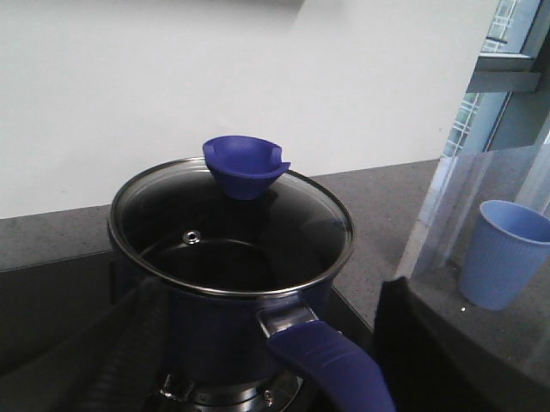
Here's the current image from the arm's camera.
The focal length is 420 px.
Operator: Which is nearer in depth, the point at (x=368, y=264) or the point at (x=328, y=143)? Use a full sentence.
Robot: For the point at (x=368, y=264) versus the point at (x=328, y=143), closer to the camera is the point at (x=368, y=264).
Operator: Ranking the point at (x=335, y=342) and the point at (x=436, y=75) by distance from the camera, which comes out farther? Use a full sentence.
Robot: Ranking the point at (x=335, y=342) and the point at (x=436, y=75) by depth, the farther comes out as the point at (x=436, y=75).
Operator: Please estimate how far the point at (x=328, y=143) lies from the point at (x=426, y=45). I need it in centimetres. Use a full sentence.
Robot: A straight line from the point at (x=328, y=143) to the point at (x=426, y=45) would be 22.0 cm long.
